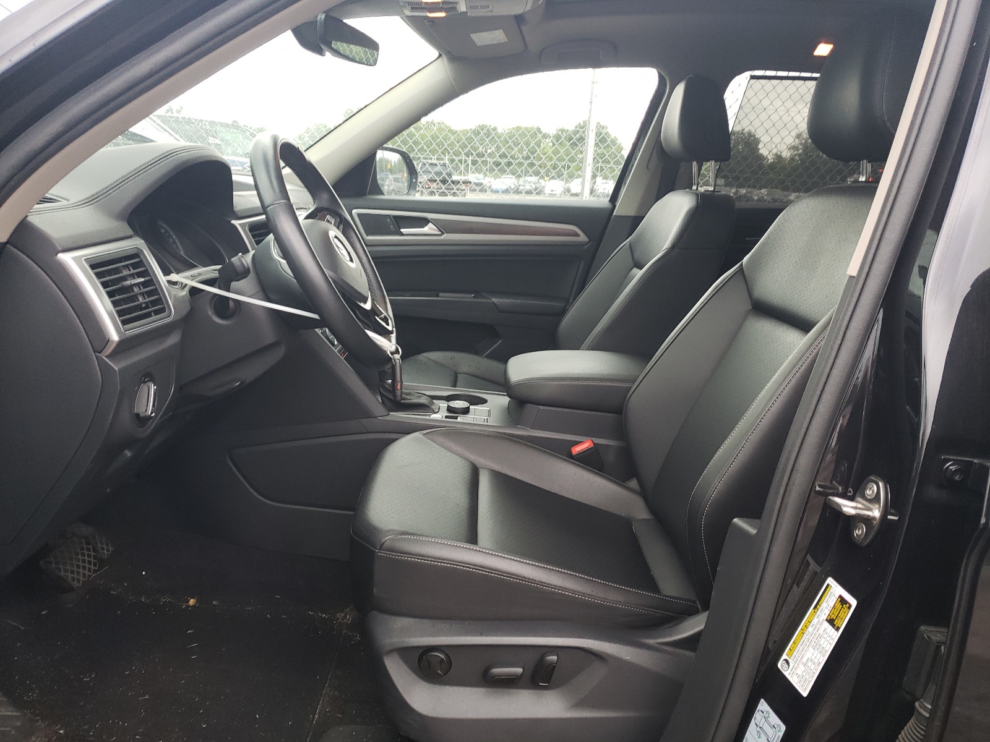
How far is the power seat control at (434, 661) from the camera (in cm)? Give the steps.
Opposite edges: (417, 663), (451, 663)
Actual size: about 4.3 cm
Apparent size = 451 - 417 = 34 px
Focal length: about 740 px
Distance from the camera = focal length * actual size / apparent size = 740 * 4.3 / 34 = 93.6 cm
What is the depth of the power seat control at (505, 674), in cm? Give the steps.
Opposite edges: (483, 674), (521, 676)
Actual size: about 4.9 cm
Apparent size = sqrt((521 - 483)^2 + (676 - 674)^2) = 38 px
Distance from the camera = focal length * actual size / apparent size = 740 * 4.9 / 38 = 95.4 cm
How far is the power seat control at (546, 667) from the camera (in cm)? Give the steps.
Opposite edges: (551, 652), (539, 686)
Actual size: about 4.5 cm
Apparent size = sqrt((551 - 539)^2 + (686 - 652)^2) = 36 px
Distance from the camera = focal length * actual size / apparent size = 740 * 4.5 / 36 = 92.5 cm
